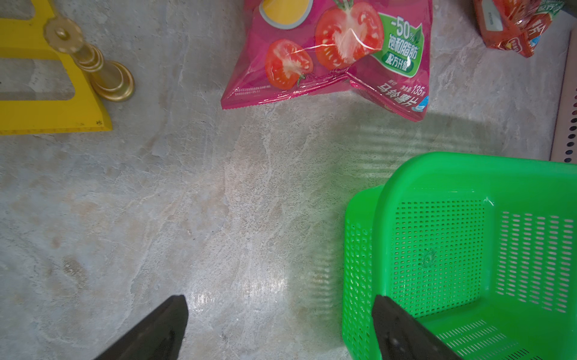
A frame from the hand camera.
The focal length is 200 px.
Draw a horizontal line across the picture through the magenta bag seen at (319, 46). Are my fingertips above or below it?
The fingertips appear below the magenta bag seen at (319, 46) in the picture.

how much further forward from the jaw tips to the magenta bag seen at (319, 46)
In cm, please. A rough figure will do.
I'd say 11cm.

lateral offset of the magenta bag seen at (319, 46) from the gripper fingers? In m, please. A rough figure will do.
Best guess: 0.03m to the right.

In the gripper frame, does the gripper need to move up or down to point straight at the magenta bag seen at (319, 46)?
Move up.

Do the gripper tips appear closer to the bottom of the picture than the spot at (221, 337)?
No.

